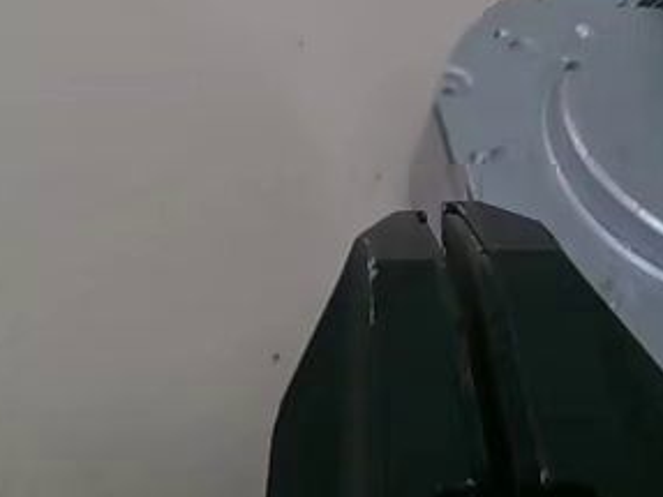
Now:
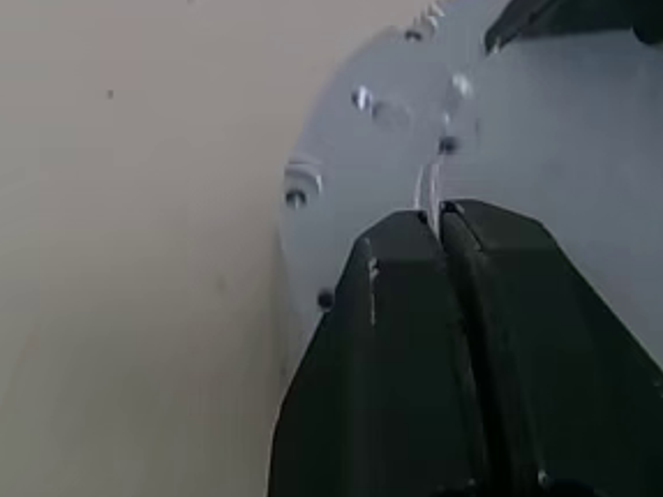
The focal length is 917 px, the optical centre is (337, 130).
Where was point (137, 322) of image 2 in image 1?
[295, 218]
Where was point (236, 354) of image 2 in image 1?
hidden
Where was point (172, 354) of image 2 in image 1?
[320, 245]
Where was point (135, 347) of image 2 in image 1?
[292, 234]
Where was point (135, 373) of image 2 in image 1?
[291, 251]
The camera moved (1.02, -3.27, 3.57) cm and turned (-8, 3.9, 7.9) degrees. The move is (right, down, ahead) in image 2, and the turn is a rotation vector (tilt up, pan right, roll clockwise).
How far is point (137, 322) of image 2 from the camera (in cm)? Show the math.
Same point in image 1: (295, 218)
Lens distortion: small
Corrected for the turn = (295, 218) rotated by (8, -3.9, -7.9) degrees = (236, 99)
Disparity in y = 99 - 322 = -223 px
Pixels from centre = 99 - 130 = -31 px
Depth = (focal length * move down - pixels from centre * move ahead) / disparity = (917 * (-3.27) - (-31) * 3.57) / (-223) = (-2998.59 - (-110.67)) / (-223) = -2887.92 / (-223) = 13.0 cm
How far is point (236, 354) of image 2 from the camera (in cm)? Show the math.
Same point in image 1: hidden, so can't triangulate
Estimated depth: about 13.0 cm
